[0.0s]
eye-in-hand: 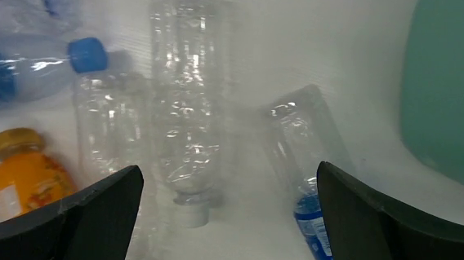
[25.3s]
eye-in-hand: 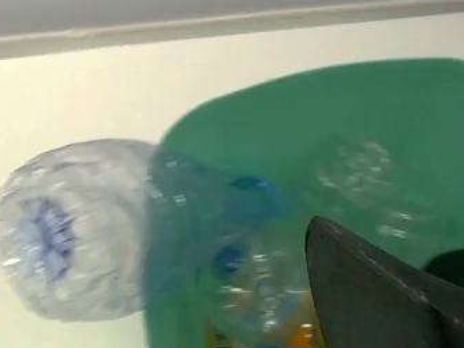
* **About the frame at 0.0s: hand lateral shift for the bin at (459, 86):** Right 177 mm
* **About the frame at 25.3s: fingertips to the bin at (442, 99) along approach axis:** 143 mm
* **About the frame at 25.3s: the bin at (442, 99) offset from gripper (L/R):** Right 163 mm
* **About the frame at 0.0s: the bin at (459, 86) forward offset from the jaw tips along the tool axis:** 104 mm
